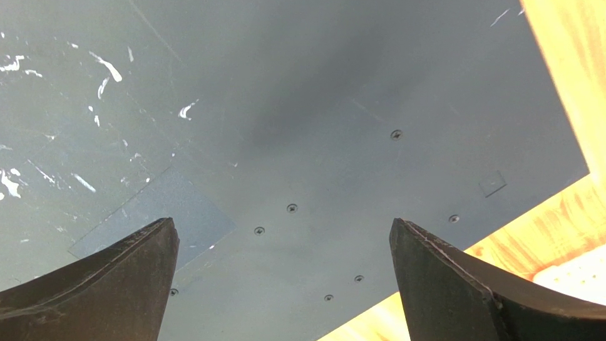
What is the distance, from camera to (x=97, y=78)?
178 mm

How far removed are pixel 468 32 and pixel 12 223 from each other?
249 mm

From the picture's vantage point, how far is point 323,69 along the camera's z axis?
0.192m

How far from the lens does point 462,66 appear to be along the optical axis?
201 mm

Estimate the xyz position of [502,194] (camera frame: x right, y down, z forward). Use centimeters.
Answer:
(11.7, 1.4, 24.1)

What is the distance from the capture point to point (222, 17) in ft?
0.572

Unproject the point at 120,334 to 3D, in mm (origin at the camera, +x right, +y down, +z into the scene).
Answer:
(-45, 41, 97)

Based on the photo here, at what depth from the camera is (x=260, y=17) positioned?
0.177m

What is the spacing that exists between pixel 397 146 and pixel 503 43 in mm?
69

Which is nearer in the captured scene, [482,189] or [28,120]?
[28,120]

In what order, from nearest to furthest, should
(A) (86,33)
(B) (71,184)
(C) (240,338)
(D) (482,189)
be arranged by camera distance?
1. (A) (86,33)
2. (B) (71,184)
3. (D) (482,189)
4. (C) (240,338)

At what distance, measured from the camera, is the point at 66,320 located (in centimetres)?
7.3

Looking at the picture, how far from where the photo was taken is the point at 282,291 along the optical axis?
253 mm

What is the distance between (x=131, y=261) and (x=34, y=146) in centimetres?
12.3

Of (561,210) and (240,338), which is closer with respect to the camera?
(240,338)

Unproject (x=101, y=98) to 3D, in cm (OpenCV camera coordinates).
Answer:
(-9.3, -3.3, 18.2)

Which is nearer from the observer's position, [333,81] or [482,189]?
[333,81]

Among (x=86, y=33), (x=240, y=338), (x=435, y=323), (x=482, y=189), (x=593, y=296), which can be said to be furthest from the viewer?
(x=593, y=296)

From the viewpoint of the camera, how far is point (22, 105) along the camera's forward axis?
17.8 cm

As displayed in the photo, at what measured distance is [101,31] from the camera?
17.0 centimetres

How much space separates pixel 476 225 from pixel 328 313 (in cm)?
10.9

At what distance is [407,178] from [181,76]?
0.130 meters

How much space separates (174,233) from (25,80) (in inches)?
4.05
